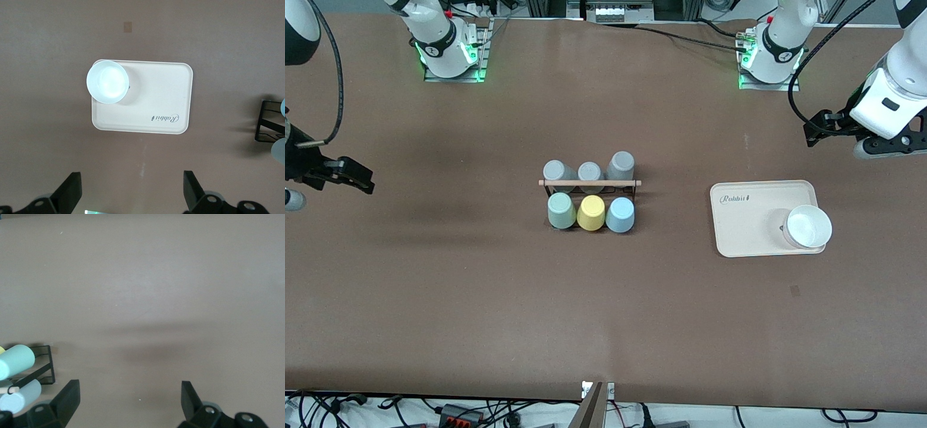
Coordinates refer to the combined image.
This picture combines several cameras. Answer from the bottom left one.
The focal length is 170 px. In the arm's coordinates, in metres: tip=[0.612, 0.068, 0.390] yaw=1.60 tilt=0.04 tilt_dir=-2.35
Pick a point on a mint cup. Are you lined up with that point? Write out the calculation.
Mint cup: pixel (17, 359)
Going straight down, the gripper lands at: (142, 330)
Error right in the image ≈ -0.319 m
Error up in the image ≈ -0.057 m
Image right, in the arm's axes = (cos(yaw), sin(yaw)) = (cos(1.60), sin(1.60)) = (-0.029, 1.000)
Image up, in the arm's axes = (-sin(yaw), cos(yaw)) = (-1.000, -0.029)
Move = error right × image right + error up × image up = -0.319 × (-0.029, 1.000) + (-0.057) × (-1.000, -0.029) = (0.066, -0.317) m
Target = tip + move = (0.612, 0.068) + (0.066, -0.317) = (0.678, -0.249) m
Distance to move = √(0.066² + (-0.317)²) = 0.324 m
Lined up (within 0.02 m)? 0.324 ≥ 0.02, so no
